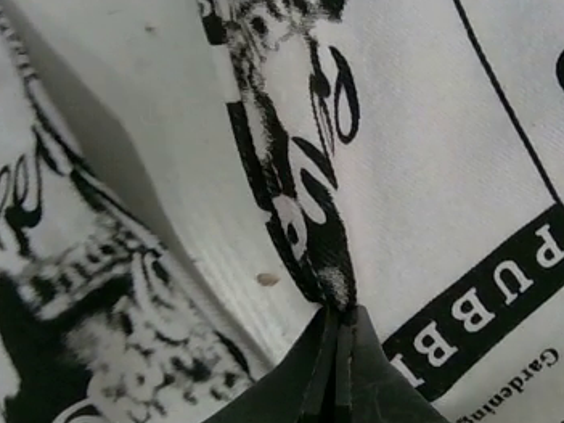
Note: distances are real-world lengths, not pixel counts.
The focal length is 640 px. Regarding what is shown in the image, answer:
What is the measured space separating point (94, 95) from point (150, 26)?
0.02 m

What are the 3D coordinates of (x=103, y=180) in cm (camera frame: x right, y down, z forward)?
(-4.5, -0.8, 17.1)

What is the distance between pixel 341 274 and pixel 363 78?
48mm

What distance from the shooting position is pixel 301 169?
0.16m

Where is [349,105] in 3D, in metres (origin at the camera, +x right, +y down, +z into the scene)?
(0.017, -0.026, 0.156)

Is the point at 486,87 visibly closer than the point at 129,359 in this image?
Yes

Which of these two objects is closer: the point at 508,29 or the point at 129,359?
the point at 508,29

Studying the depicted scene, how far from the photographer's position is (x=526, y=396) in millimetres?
155

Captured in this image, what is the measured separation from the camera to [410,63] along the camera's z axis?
153mm

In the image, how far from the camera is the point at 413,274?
0.16 meters

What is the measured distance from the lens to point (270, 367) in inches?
6.93

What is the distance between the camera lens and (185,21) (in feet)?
0.53

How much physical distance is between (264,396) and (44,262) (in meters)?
0.10

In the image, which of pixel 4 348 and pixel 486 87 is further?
pixel 4 348

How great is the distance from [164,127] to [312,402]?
98 mm

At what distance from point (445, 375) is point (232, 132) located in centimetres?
8.3

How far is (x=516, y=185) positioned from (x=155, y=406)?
0.12 meters

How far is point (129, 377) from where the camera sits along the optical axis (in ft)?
0.58

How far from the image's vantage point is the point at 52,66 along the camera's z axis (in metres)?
0.17

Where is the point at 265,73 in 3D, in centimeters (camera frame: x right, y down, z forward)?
(-0.3, -3.3, 15.7)

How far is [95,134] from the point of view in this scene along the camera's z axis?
17.0cm
